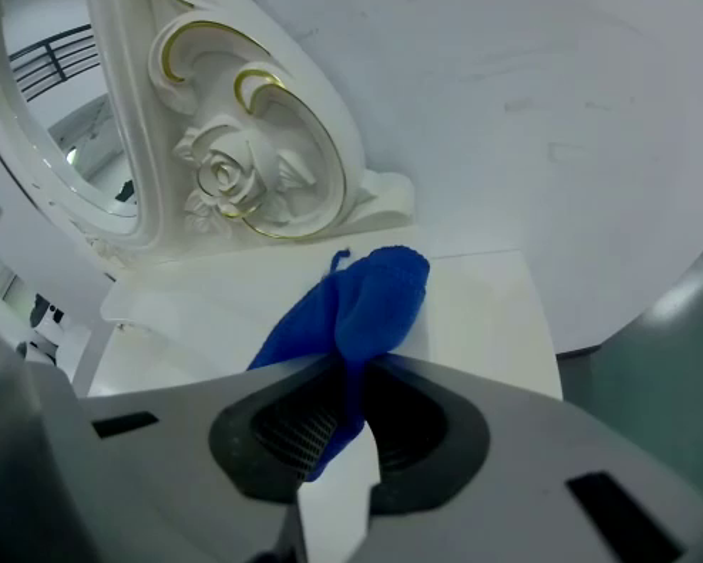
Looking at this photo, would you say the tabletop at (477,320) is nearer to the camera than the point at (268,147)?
no
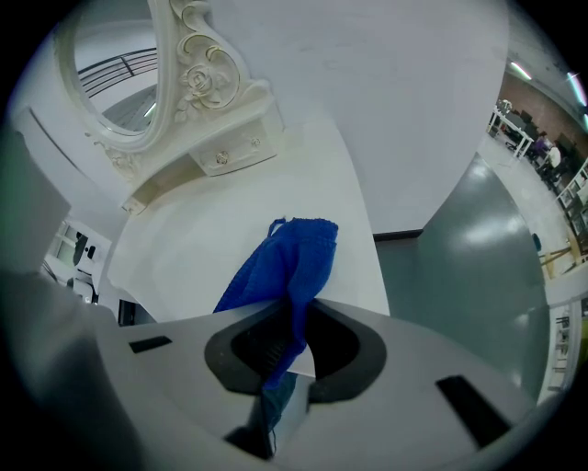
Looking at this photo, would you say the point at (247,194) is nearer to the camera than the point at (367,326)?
no
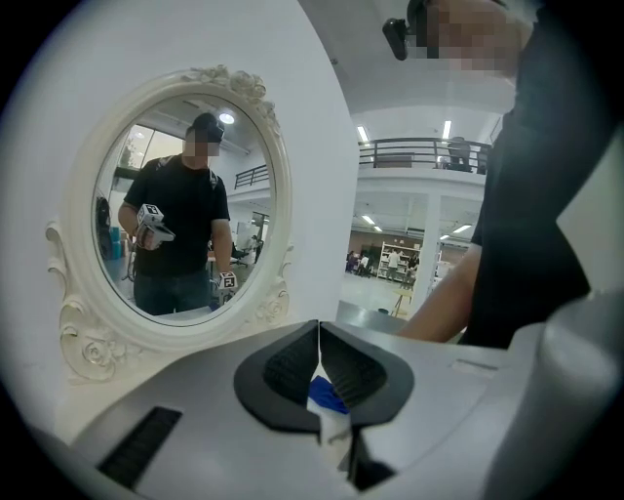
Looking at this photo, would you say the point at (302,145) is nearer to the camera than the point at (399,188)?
yes
